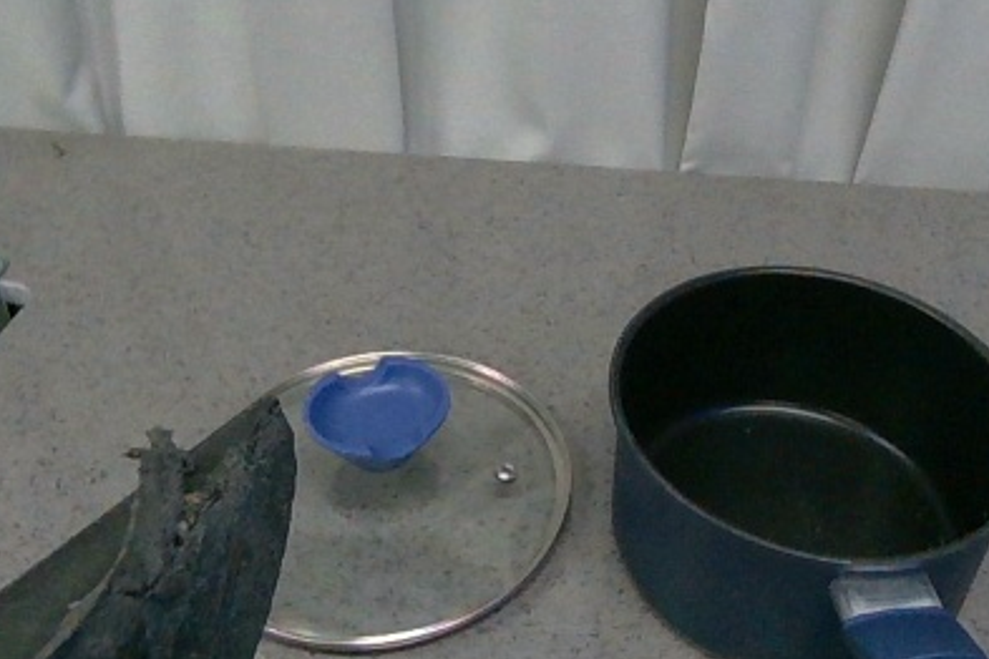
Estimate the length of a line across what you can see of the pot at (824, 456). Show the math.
True size ≈ 13.6 cm
Edge pixels: (639, 586), (986, 544)
Size in pixels = sqrt((986 - 639)^2 + (586 - 544)^2) = 350 px
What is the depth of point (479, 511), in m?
0.448
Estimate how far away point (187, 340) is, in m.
0.537
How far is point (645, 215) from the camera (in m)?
0.670
